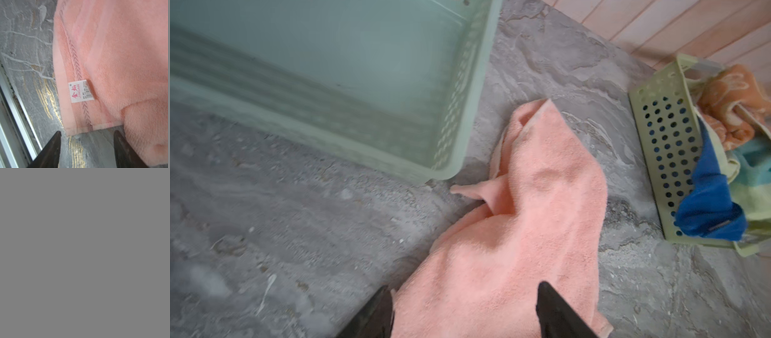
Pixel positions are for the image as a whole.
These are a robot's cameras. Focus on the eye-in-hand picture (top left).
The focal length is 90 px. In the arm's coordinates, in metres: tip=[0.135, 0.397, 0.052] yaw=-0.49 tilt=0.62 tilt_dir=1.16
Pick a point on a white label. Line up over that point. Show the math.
White label: at (80, 92)
Where the gripper would land: (88, 125)
Error right in the image ≈ -0.011 m
Error up in the image ≈ 0.043 m
Image right, in the arm's axes = (cos(yaw), sin(yaw)) = (cos(-0.49), sin(-0.49)) = (0.882, -0.471)
Image up, in the arm's axes = (-sin(yaw), cos(yaw)) = (0.471, 0.882)
Move = error right * image right + error up * image up = -0.011 * (0.882, -0.471) + 0.043 * (0.471, 0.882) = (0.011, 0.043) m
New position = tip + move = (0.135, 0.397) + (0.011, 0.043) = (0.146, 0.440) m
Length of the move = sqrt(0.011^2 + 0.043^2) = 0.044 m
Lined up before moving (within 0.02 m)? 0.044 >= 0.02, so no
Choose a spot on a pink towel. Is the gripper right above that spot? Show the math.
Pink towel: at (148, 58)
Where the gripper would land: (88, 125)
Error right in the image ≈ 0.074 m
Error up in the image ≈ 0.080 m
Image right, in the arm's axes = (cos(yaw), sin(yaw)) = (cos(-0.49), sin(-0.49)) = (0.882, -0.471)
Image up, in the arm's axes = (-sin(yaw), cos(yaw)) = (0.471, 0.882)
Move = error right * image right + error up * image up = 0.074 * (0.882, -0.471) + 0.080 * (0.471, 0.882) = (0.103, 0.036) m
New position = tip + move = (0.135, 0.397) + (0.103, 0.036) = (0.238, 0.433) m
Length of the move = sqrt(0.103^2 + 0.036^2) = 0.109 m
Lined up (within 0.02 m)? 0.109 >= 0.02, so no
